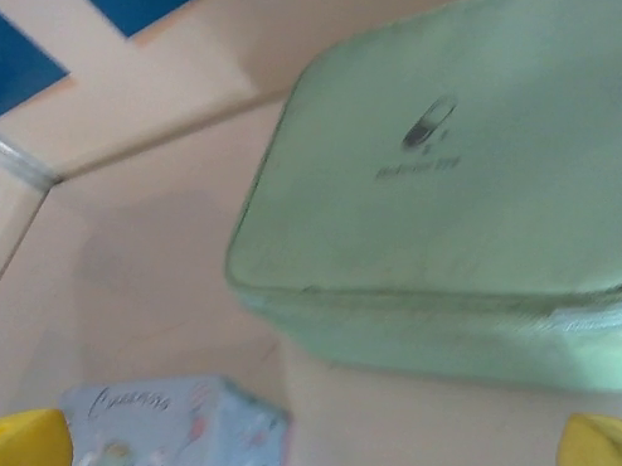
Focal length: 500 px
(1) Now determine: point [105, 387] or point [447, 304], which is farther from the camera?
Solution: point [105, 387]
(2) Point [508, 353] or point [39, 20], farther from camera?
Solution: point [39, 20]
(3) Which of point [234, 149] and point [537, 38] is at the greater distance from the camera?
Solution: point [234, 149]
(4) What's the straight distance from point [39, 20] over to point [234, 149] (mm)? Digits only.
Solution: 293
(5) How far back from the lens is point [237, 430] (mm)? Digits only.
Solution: 285
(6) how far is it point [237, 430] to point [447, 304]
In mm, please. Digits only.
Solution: 148
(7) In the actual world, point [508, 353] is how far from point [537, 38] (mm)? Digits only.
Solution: 175
